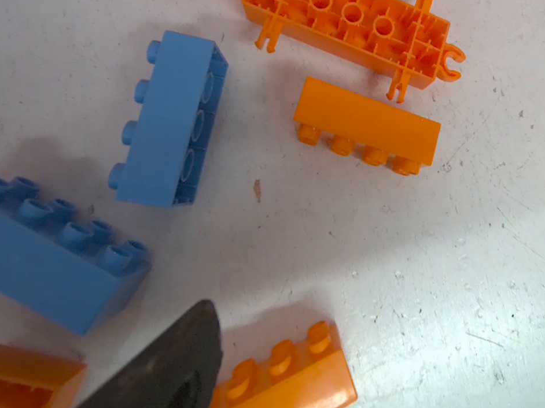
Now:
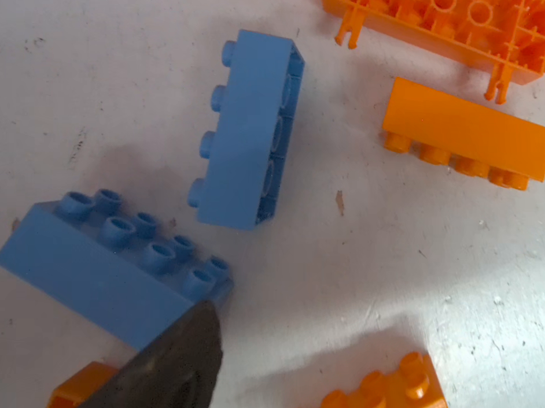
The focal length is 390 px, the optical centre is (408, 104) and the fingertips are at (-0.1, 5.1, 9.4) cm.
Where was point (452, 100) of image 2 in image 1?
[359, 99]
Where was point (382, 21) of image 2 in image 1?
[299, 30]
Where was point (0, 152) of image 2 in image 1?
out of view
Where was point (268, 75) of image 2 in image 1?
[190, 72]
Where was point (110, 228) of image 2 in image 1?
[27, 208]
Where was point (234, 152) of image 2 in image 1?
[154, 139]
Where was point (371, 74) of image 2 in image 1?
[289, 76]
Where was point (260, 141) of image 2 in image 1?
[180, 130]
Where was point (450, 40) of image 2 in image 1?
[358, 48]
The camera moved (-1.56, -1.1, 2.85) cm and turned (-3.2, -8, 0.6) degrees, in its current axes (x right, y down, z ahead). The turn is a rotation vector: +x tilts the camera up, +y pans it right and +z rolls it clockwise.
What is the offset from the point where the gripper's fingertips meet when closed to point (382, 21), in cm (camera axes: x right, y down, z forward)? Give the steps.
Match in image 1: (299, 30)
Lens distortion: small
Without the rotation = (299, 30) rotated by (3.2, 8, -0.6) degrees = (354, 10)
Shift in x = 354 - 382 = -28 px
Pixels from centre = 354 - 408 = -54 px
Depth = (focal length · move right - pixels from centre · move ahead) / shift = (390 · (-1.56) - (-54) · 2.85) / (-28) = (-608.4 - (-153.9)) / (-28) = -454.5 / (-28) = 16.2 cm
Right of the camera ≈ -1.1 cm
Down from the camera ≈ -3.2 cm
Offset = (right, down, depth) - fingertips = (-1.1, -3.2, 16.2) - (-0.1, 5.1, 9.4) = (-1.0, -8.3, 6.8) cm
Between the fingers? no
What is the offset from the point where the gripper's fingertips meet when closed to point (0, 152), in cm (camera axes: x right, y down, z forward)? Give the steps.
Match in image 1: out of view, so can't triangulate
Depth ≈ 15.3 cm
Right of the camera = (x - centre x) · depth / focal length = (0 - 408) · 15.3 / 390 = -16.0 cm
Down from the camera = (y - centre y) · depth / focal length = (152 - 104) · 15.3 / 390 = 1.9 cm
Offset = (right, down, depth) - fingertips = (-16.0, 1.9, 15.3) - (-0.1, 5.1, 9.4) = (-15.9, -3.2, 5.9) cm
Between the fingers? no
